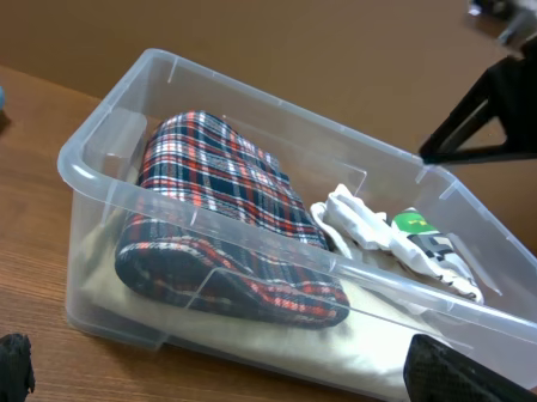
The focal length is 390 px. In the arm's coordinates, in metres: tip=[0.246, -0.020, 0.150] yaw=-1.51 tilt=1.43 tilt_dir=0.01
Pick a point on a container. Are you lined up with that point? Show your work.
Container: pixel (529, 334)
Spot straight below the gripper: below the picture
Offset right in the picture ~ 0.227 m
Offset up in the picture ~ 0.100 m
Picture right, in the arm's axes = (cos(yaw), sin(yaw)) = (cos(-1.51), sin(-1.51)) = (0.061, -0.998)
Picture up, in the arm's axes = (-sin(yaw), cos(yaw)) = (0.998, 0.061)
Move = offset right * picture right + offset up * picture up = 0.227 * (0.061, -0.998) + 0.100 * (0.998, 0.061) = (0.114, -0.220) m
New position = tip + move = (0.246, -0.020) + (0.114, -0.220) = (0.360, -0.240) m
Distance to move = sqrt(0.114**2 + (-0.220)**2) = 0.248 m
Lined up (within 0.02 m)? 0.248 >= 0.02, so no
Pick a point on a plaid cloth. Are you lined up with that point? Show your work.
Plaid cloth: pixel (205, 168)
Spot straight below the gripper: below the picture
Offset right in the picture ~ 0.013 m
Offset up in the picture ~ 0.230 m
Picture right, in the arm's axes = (cos(yaw), sin(yaw)) = (cos(-1.51), sin(-1.51)) = (0.061, -0.998)
Picture up, in the arm's axes = (-sin(yaw), cos(yaw)) = (0.998, 0.061)
Move = offset right * picture right + offset up * picture up = 0.013 * (0.061, -0.998) + 0.230 * (0.998, 0.061) = (0.230, 0.001) m
New position = tip + move = (0.246, -0.020) + (0.230, 0.001) = (0.476, -0.019) m
Distance to move = sqrt(0.230**2 + 0.001**2) = 0.230 m
Lined up (within 0.02 m)? 0.230 >= 0.02, so no
